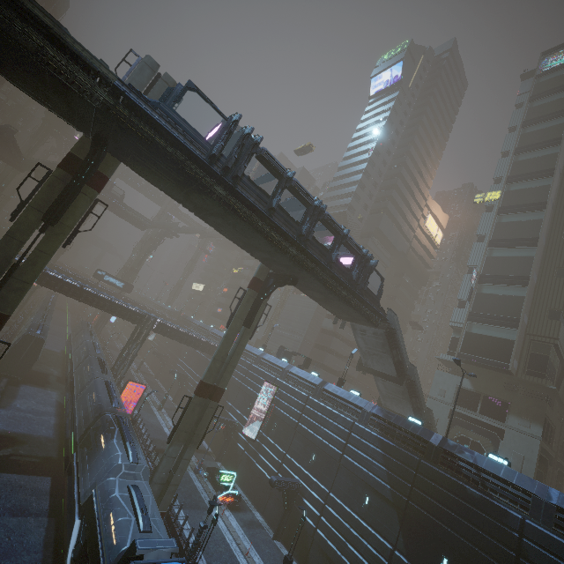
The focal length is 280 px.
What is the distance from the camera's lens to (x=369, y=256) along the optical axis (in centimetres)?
2209

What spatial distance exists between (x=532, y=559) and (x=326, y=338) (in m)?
36.6

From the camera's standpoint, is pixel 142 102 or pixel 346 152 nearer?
pixel 142 102

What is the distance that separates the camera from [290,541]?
24.5m

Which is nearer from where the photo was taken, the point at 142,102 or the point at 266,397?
the point at 142,102

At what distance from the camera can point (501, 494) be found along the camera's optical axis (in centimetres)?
1750

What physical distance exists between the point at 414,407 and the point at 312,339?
24.0 meters

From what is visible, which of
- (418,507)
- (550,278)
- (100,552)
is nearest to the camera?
(100,552)

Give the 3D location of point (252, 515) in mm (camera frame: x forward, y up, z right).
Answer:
(26891, -22227, -2815)

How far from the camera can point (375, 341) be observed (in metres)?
27.9

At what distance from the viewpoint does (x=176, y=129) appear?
13500mm

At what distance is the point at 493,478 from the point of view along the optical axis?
18094 millimetres

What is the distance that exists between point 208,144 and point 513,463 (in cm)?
4318

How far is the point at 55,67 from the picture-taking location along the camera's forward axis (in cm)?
1097

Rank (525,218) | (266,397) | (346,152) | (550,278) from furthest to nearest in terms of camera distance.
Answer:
1. (346,152)
2. (525,218)
3. (550,278)
4. (266,397)

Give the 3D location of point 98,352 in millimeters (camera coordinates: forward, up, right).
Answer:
(36531, -9076, -23802)

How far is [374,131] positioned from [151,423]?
69.3 meters

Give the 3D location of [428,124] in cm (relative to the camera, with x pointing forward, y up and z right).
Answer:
(6475, 3612, 3369)

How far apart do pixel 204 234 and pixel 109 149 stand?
65191 millimetres

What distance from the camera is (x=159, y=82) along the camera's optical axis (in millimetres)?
17953

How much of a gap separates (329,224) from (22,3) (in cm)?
1664

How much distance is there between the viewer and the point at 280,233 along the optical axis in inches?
692
